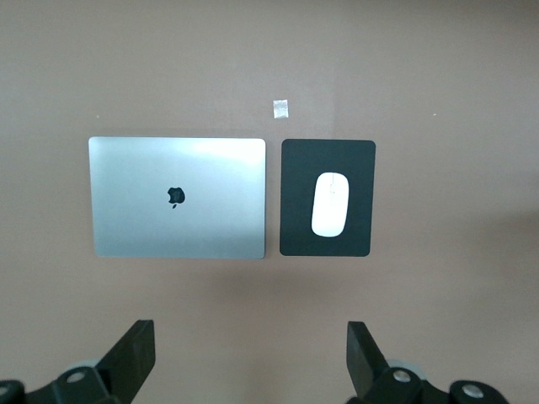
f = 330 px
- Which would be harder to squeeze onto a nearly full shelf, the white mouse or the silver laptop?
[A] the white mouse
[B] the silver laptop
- B
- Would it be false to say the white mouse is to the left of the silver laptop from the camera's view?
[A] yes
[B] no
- A
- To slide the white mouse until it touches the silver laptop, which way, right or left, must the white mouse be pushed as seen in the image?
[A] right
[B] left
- B
